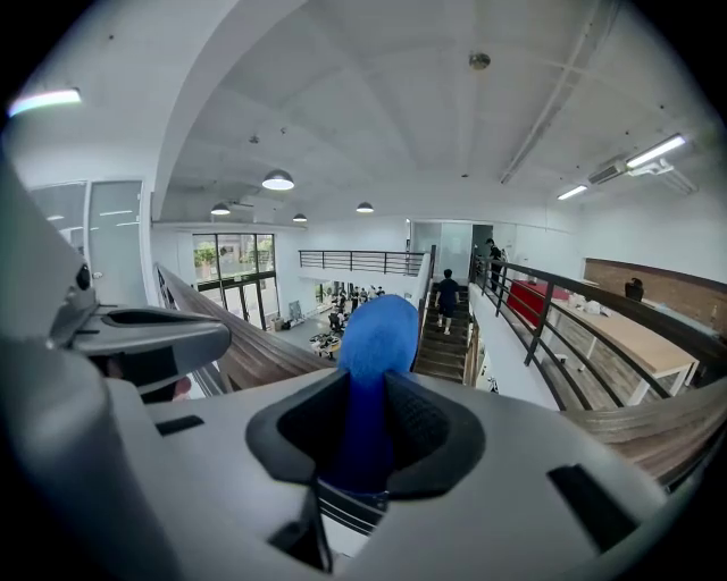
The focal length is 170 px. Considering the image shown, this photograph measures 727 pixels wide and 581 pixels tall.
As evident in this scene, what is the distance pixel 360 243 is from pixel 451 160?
4.435 metres

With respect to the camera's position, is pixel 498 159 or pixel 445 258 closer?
pixel 498 159

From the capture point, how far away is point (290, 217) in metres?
7.206

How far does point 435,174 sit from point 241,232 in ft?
24.036

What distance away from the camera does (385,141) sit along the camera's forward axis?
3272mm

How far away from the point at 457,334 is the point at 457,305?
3.165 ft

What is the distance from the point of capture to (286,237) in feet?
25.061

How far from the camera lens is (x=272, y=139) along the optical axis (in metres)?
2.743

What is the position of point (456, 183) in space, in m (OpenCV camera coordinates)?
(2.914, -3.295, 4.681)

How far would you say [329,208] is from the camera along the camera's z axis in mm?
6746

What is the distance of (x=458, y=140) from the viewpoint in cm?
282.9

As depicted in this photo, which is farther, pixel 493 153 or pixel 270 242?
pixel 270 242

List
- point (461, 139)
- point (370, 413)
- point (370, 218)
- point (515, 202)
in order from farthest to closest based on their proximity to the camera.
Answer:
point (370, 218) → point (515, 202) → point (461, 139) → point (370, 413)

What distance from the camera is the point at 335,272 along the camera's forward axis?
24.790ft

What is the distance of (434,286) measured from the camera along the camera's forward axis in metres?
5.611

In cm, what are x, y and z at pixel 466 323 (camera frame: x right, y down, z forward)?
(280.6, 108.4, 432.7)

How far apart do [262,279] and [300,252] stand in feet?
7.728
